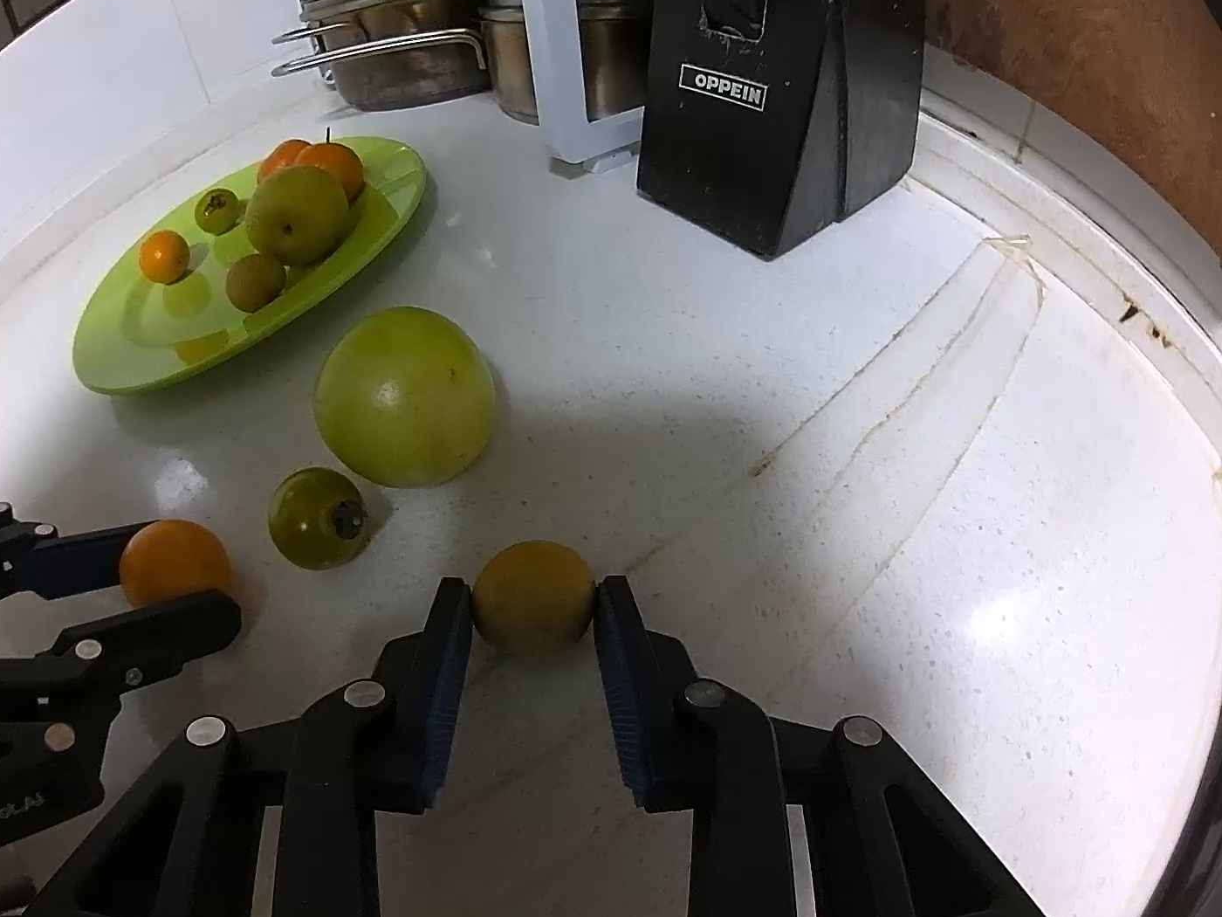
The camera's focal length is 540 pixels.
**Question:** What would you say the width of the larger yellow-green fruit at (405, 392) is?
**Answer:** The breadth of the larger yellow-green fruit at (405, 392) is about 46 mm.

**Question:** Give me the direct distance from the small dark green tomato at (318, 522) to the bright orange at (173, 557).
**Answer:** The 3D distance between the small dark green tomato at (318, 522) and the bright orange at (173, 557) comes to 46 mm.

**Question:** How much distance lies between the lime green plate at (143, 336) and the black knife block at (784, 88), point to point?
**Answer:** The distance separating the lime green plate at (143, 336) and the black knife block at (784, 88) is roughly 311 mm.

